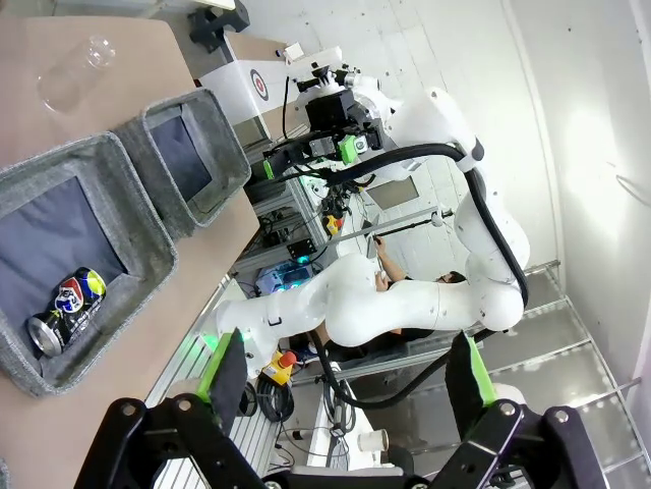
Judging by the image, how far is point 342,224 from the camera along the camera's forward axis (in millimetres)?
2075

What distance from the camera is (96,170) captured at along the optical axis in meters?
0.452

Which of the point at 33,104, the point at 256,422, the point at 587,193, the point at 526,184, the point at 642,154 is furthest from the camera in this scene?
the point at 526,184

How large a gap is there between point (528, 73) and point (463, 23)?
76.1 centimetres

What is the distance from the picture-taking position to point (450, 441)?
2.443 m

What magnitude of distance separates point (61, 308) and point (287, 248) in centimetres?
168.3

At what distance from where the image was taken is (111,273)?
46.0 centimetres

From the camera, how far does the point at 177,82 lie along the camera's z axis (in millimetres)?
739

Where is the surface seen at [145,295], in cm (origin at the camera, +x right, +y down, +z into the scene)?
(-24.4, 6.2, 44.8)

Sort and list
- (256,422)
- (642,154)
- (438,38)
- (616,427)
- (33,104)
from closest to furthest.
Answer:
(33,104) → (256,422) → (642,154) → (616,427) → (438,38)

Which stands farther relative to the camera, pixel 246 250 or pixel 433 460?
pixel 433 460

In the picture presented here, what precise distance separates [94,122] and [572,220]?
3.721 m

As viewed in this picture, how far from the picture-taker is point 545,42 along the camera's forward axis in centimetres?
226.9

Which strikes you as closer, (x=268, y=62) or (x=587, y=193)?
(x=268, y=62)

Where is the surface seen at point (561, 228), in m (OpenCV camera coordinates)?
(2.465, -0.218, 3.393)

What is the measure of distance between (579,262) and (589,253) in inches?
12.50

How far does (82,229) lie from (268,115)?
1.414 metres

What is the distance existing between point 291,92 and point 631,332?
302.9 cm

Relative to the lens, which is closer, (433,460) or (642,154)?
(642,154)

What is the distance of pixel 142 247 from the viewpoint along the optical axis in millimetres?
501

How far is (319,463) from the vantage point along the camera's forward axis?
0.920m

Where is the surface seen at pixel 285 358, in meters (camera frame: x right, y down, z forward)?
(-0.123, 0.301, 0.992)

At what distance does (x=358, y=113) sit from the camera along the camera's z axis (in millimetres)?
479
